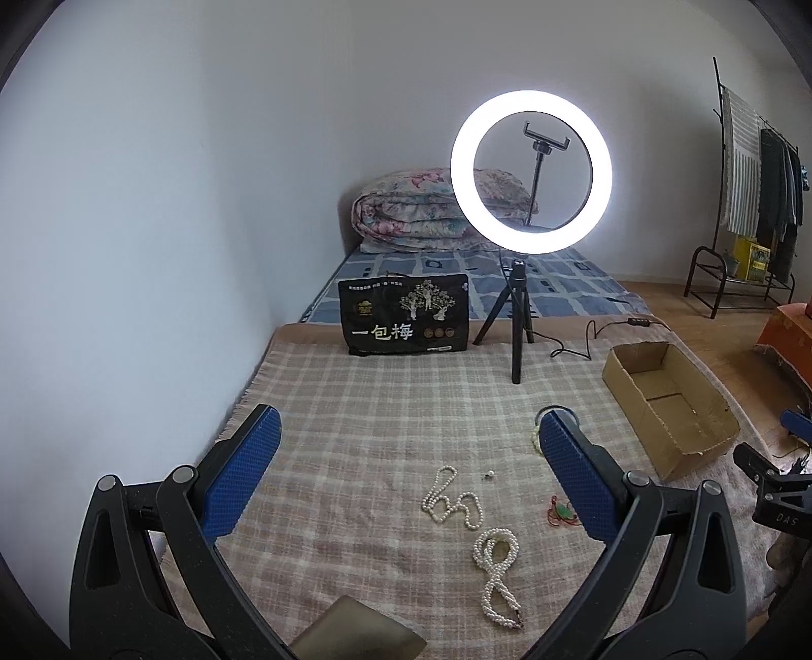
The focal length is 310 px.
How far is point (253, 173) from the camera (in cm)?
53.5
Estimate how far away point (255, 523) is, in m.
0.29
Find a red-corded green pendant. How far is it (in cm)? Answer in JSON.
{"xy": [562, 512], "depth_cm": 28.4}
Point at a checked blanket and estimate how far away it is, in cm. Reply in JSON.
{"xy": [366, 437], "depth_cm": 42.1}
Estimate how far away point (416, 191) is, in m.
1.12
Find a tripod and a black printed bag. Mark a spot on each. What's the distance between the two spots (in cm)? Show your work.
Tripod: at (531, 203), depth ~ 43.7 cm
Black printed bag: at (404, 315), depth ~ 57.8 cm
Difference in the image plane ~ 26.2 cm
Depth difference = 57.8 - 43.7 = 14.1 cm
Distance = sqrt(difference in the image plane**2 + depth difference**2) = sqrt(26.2**2 + 14.1**2) = 29.8 cm
